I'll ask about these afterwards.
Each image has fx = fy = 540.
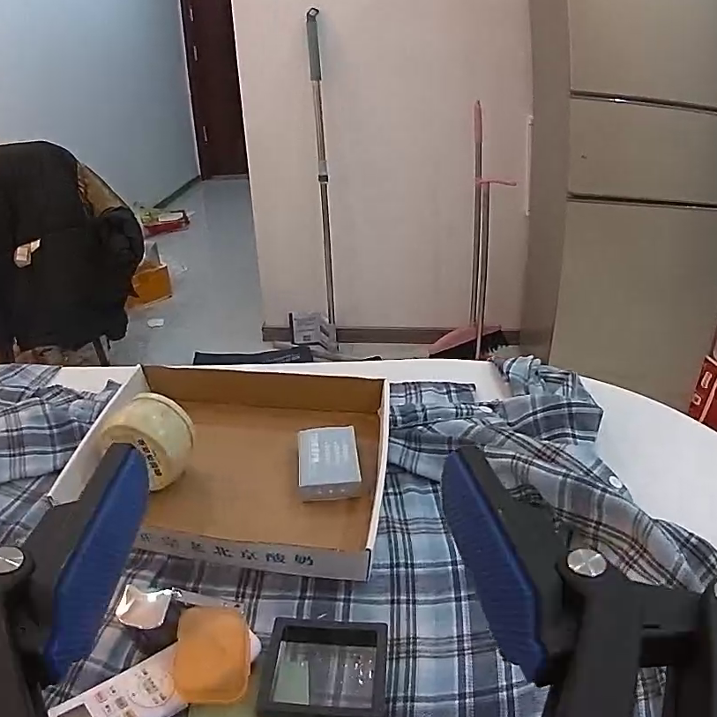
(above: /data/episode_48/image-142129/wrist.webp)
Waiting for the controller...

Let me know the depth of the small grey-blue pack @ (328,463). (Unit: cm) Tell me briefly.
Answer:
Its depth is about 41.0 cm.
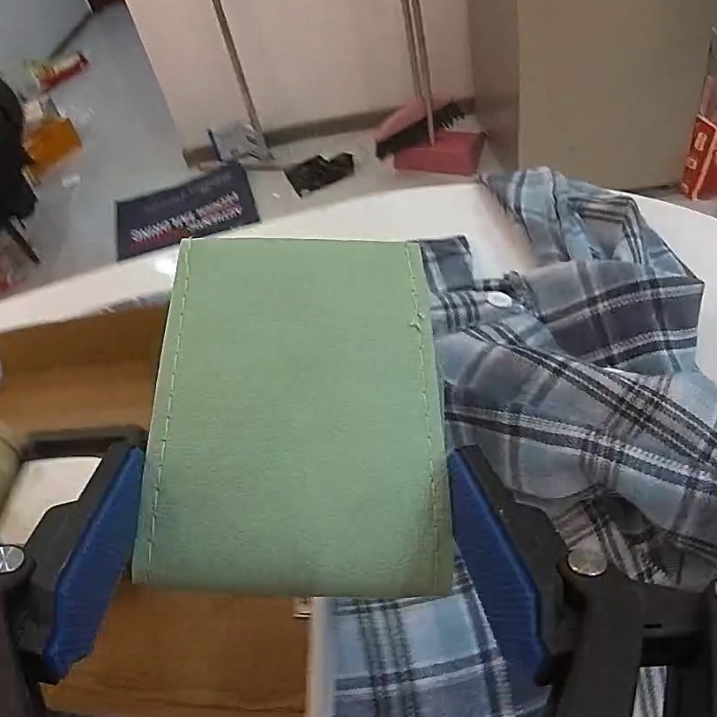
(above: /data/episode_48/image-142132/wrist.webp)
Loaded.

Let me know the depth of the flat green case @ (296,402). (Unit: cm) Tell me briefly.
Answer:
Roughly 12.5 cm from the viewpoint.
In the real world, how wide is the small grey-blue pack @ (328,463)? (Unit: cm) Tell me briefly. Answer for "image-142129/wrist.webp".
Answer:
About 4.9 cm across.
